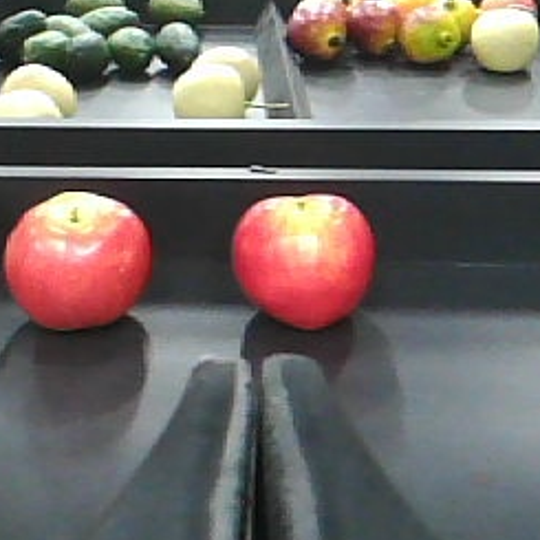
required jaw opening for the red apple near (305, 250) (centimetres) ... 9.4
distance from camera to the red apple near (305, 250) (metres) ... 0.719
